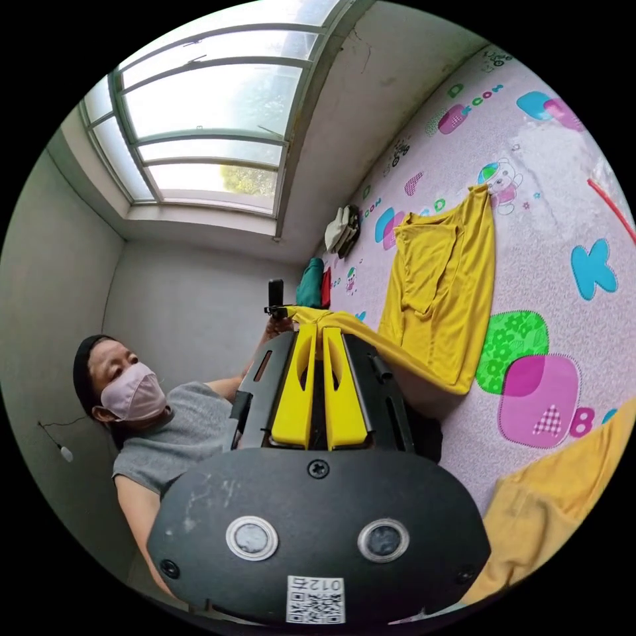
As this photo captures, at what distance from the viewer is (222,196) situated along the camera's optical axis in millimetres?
1438

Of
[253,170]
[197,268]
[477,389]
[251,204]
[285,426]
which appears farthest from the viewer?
[197,268]

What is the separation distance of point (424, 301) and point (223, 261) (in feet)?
7.199

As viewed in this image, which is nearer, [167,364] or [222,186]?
[222,186]

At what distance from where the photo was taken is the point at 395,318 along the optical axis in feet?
1.605

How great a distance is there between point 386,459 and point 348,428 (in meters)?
0.019

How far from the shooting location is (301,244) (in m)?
1.751

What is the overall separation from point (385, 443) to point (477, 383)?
325mm

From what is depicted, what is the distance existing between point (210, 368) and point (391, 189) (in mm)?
2296

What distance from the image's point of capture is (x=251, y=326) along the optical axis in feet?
6.782

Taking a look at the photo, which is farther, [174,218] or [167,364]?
[167,364]

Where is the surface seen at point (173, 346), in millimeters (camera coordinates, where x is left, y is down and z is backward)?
(1700, 268, -1772)

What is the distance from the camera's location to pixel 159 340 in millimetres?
1704

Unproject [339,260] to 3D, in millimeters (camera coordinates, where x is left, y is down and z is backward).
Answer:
(-124, -395, -1112)

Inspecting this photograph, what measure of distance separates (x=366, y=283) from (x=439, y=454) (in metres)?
0.634

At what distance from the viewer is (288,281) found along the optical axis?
220.2 centimetres

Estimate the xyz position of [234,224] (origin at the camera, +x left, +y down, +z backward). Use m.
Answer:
(0.822, -0.948, -1.535)

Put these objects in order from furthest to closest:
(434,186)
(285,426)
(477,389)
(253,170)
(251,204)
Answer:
1. (251,204)
2. (253,170)
3. (434,186)
4. (477,389)
5. (285,426)

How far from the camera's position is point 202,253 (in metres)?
1.867

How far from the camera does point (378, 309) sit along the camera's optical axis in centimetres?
61.9

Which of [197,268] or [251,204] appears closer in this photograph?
[251,204]

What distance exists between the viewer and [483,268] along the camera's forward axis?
0.254m

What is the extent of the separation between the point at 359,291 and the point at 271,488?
0.789 meters
